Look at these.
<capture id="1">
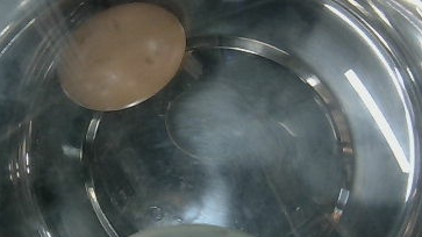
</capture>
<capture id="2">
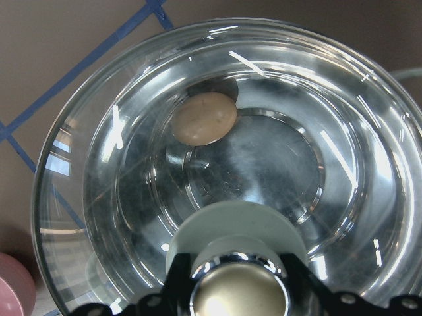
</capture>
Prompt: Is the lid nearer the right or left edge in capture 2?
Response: right

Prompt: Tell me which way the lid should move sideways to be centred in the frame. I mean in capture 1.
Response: left

